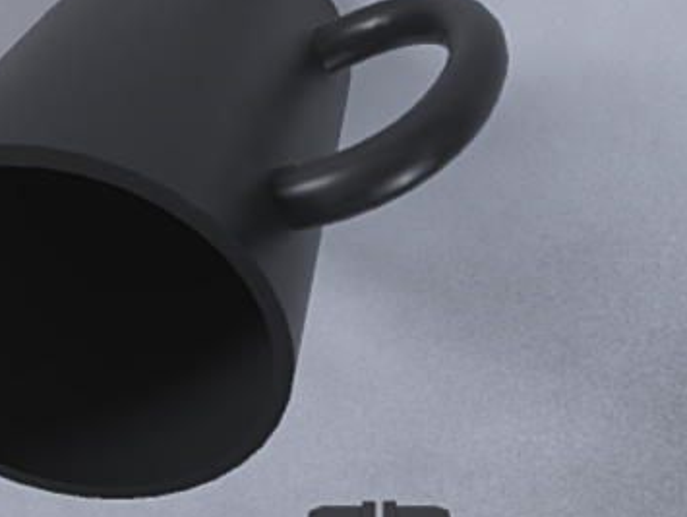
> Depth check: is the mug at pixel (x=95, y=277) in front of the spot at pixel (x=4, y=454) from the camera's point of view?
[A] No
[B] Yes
[A]
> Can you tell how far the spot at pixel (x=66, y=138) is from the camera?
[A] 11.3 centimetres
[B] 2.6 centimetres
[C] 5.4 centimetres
[A]
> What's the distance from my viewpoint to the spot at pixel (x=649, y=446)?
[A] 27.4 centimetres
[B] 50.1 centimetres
[A]
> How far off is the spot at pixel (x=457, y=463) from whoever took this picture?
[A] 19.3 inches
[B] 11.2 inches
[B]
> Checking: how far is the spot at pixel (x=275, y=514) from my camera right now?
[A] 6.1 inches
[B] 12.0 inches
[B]
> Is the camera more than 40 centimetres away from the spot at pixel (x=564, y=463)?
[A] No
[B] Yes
[A]
